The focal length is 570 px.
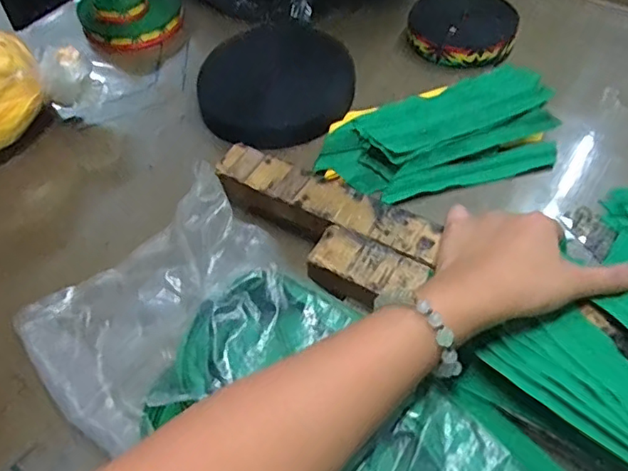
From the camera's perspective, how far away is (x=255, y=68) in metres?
0.560

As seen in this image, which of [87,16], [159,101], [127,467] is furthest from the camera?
[87,16]

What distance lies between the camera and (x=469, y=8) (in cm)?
59.8

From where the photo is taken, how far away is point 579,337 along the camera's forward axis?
1.153 ft

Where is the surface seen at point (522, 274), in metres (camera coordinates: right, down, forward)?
(0.124, 0.023, 0.337)

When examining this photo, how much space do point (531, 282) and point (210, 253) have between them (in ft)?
0.657

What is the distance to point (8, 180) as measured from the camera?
545mm

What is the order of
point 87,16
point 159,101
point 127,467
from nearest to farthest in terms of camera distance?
point 127,467 → point 159,101 → point 87,16

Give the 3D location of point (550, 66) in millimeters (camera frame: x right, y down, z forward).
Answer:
(249, -178, 599)

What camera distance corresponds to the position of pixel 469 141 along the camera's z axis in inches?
19.82

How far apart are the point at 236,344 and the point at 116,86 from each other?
0.340 m

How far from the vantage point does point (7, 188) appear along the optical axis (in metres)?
0.547

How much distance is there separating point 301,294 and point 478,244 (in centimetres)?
11.7

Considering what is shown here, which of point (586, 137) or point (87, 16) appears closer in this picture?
point (586, 137)

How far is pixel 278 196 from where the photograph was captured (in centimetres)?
44.2

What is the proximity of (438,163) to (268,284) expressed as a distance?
222 millimetres

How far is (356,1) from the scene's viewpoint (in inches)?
27.67

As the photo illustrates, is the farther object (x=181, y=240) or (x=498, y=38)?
(x=498, y=38)

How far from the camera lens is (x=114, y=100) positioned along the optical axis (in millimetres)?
565

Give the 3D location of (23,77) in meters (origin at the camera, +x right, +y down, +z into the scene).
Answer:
(-0.260, -0.141, 0.510)

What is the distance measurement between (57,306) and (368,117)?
300mm

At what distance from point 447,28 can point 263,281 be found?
39.1cm
